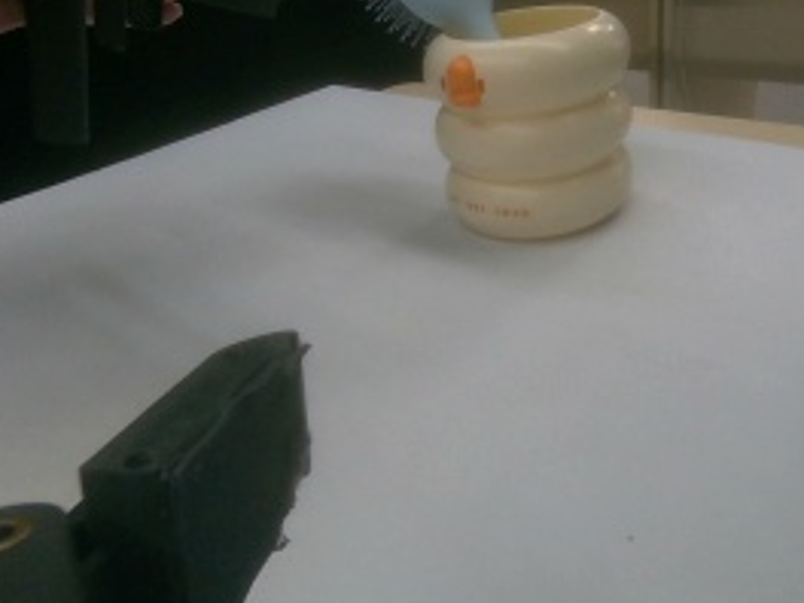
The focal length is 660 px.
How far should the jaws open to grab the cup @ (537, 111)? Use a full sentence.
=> The real width of the cup @ (537, 111) is roughly 96 mm.
